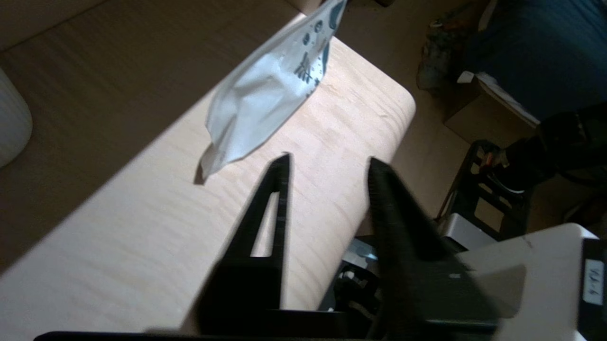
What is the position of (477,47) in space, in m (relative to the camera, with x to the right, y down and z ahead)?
(0.665, -0.488, 1.171)

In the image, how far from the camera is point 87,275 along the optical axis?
0.729 ft

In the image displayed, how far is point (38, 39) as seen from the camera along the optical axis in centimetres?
29.0

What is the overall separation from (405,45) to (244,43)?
1.713 metres

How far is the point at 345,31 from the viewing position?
1.624 metres

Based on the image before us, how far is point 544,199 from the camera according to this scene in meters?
1.553

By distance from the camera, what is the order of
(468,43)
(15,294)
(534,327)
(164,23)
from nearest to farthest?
(15,294)
(534,327)
(164,23)
(468,43)

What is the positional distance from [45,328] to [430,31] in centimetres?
193.1

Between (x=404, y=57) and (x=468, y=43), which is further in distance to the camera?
(x=404, y=57)

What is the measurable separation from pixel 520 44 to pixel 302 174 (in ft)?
3.718

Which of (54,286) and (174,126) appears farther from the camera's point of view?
(174,126)

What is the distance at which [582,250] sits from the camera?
0.886 ft

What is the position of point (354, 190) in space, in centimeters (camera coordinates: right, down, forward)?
(5.5, 1.6, 32.8)

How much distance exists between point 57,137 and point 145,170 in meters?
0.075

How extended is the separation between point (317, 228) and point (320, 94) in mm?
163

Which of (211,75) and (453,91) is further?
(453,91)

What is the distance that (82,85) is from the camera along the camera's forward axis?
280 mm

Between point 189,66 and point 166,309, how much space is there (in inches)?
9.24

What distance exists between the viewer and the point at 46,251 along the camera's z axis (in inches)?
8.68

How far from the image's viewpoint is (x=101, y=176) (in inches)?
9.92

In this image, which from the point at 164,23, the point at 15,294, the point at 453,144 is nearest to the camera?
the point at 15,294

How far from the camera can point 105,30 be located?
312 millimetres

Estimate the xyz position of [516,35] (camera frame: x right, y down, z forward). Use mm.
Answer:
(719, -471, 1033)
